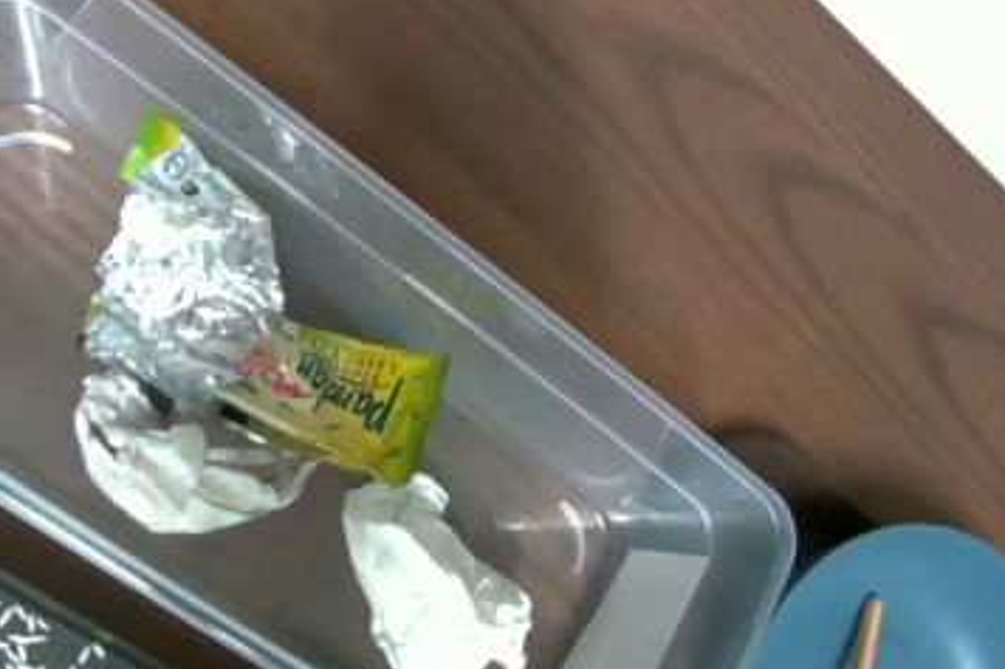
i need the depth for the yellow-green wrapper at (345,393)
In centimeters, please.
Approximately 32.2 cm.
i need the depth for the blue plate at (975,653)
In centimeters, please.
Approximately 43.2 cm.
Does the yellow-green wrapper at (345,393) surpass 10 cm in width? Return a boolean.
false
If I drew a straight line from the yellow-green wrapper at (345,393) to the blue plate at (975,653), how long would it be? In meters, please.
Roughly 0.332 m.
